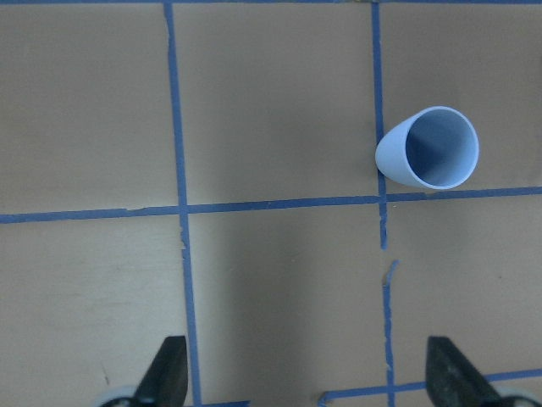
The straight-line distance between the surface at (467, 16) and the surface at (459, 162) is 205 mm.
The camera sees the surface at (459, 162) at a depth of 416 mm.
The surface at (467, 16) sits 485 mm from the camera.
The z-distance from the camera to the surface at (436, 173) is 448 mm.
